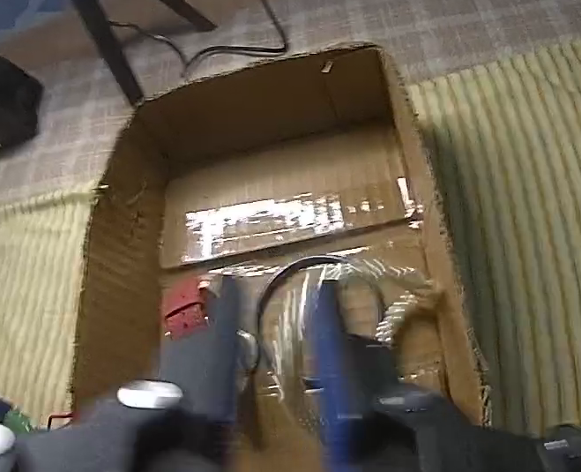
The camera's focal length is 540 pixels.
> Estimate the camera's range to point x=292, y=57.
roughly 0.296 m
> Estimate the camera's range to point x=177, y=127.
roughly 0.332 m
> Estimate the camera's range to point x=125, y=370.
roughly 0.272 m
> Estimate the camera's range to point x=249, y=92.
roughly 0.314 m
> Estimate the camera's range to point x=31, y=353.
roughly 0.332 m
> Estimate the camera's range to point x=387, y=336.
roughly 0.262 m
